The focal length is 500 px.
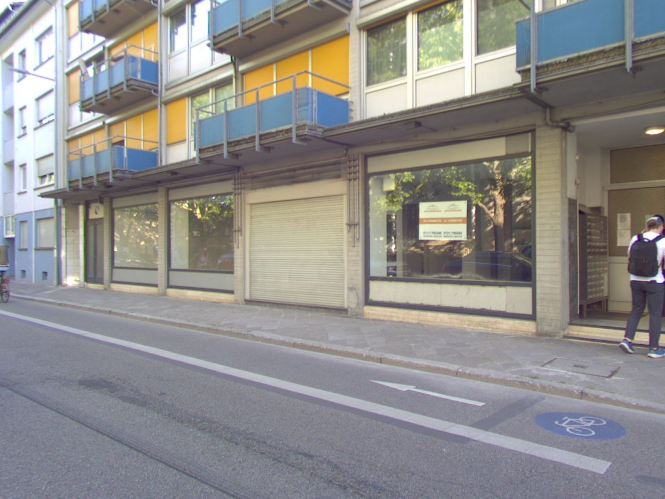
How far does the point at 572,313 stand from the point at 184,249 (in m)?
12.0

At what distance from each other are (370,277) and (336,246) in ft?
3.90

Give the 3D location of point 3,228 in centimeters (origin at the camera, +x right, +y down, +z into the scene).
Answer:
(-1798, -115, 2745)

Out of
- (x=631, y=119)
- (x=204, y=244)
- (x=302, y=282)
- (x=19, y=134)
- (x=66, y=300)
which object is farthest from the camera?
(x=19, y=134)

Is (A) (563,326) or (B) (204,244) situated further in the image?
(B) (204,244)

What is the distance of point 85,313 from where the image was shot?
13.7 m

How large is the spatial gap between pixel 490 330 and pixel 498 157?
114 inches

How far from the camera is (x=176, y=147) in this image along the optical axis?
606 inches

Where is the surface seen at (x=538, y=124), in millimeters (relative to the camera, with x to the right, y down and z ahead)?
(3312, -1959, 7945)

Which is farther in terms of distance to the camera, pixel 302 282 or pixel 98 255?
pixel 98 255

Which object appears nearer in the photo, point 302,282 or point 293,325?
point 293,325

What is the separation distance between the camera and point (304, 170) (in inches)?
458

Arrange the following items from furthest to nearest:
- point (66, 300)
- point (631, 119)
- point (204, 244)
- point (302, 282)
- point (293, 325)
point (204, 244) → point (66, 300) → point (302, 282) → point (293, 325) → point (631, 119)

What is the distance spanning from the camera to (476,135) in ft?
28.7

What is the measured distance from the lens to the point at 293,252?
11892 millimetres

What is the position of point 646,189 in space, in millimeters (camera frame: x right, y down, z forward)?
(5765, -1077, 9052)

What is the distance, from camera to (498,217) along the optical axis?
19.3 m

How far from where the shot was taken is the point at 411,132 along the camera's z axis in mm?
9363

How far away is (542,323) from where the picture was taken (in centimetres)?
790

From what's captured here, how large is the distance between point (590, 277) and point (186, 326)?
783cm

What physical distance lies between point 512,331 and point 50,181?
22.2m

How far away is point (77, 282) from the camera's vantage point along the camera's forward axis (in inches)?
824

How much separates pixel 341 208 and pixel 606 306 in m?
5.57
